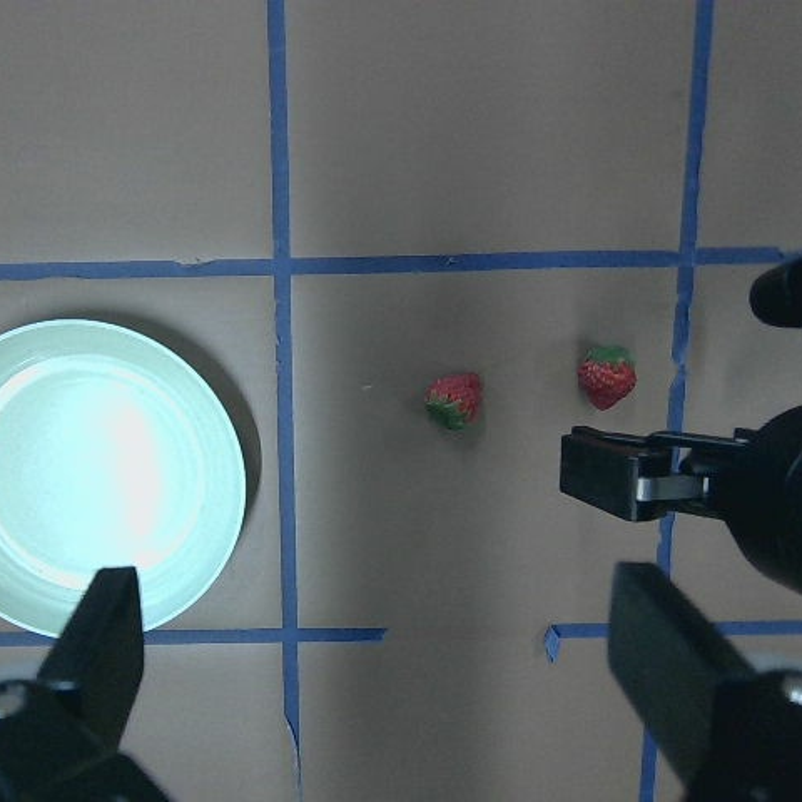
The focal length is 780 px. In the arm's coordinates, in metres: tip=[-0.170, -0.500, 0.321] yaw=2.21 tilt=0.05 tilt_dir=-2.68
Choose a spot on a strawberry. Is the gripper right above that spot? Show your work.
Strawberry: at (607, 376)
Spot straight below the gripper: (344, 377)
Offset right in the image ≈ 0.148 m
Offset up in the image ≈ 0.002 m
Image right, in the arm's axes = (cos(yaw), sin(yaw)) = (cos(2.21), sin(2.21)) = (-0.597, 0.803)
Image up, in the arm's axes = (-sin(yaw), cos(yaw)) = (-0.803, -0.597)
Move = offset right · image right + offset up · image up = 0.148 · (-0.597, 0.803) + 0.002 · (-0.803, -0.597) = (-0.090, 0.118) m
New position = tip + move = (-0.170, -0.500) + (-0.090, 0.118) = (-0.260, -0.382) m
Distance to move = √((-0.090)² + 0.118²) = 0.148 m
Lined up (within 0.02 m)? 0.148 ≥ 0.02, so no
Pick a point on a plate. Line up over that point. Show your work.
Plate: at (79, 451)
Spot straight below the gripper: (344, 377)
Offset right in the image ≈ -0.163 m
Offset up in the image ≈ -0.042 m
Image right, in the arm's axes = (cos(yaw), sin(yaw)) = (cos(2.21), sin(2.21)) = (-0.597, 0.803)
Image up, in the arm's axes = (-sin(yaw), cos(yaw)) = (-0.803, -0.597)
Move = offset right · image right + offset up · image up = -0.163 · (-0.597, 0.803) + (-0.042) · (-0.803, -0.597) = (0.131, -0.106) m
New position = tip + move = (-0.170, -0.500) + (0.131, -0.106) = (-0.039, -0.606) m
Distance to move = √(0.131² + (-0.106)²) = 0.169 m
Lined up before moving (within 0.02 m)? 0.169 ≥ 0.02, so no
